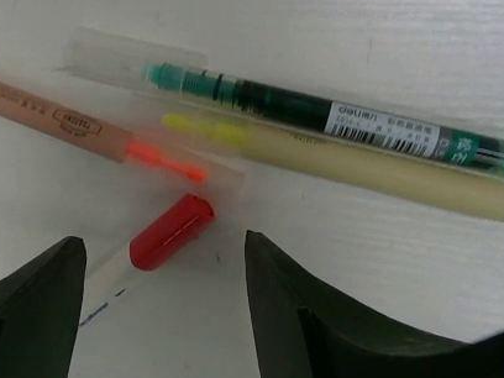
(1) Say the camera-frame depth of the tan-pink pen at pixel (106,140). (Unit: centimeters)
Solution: 15.8 centimeters
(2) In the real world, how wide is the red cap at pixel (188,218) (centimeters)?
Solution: 1.2 centimeters
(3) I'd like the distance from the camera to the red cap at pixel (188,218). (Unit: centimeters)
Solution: 15.8 centimeters
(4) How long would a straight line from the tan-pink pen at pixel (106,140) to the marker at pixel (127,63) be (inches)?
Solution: 1.0 inches
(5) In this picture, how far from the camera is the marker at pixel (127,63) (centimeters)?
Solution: 15.3 centimeters
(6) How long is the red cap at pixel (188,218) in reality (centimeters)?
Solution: 3.3 centimeters
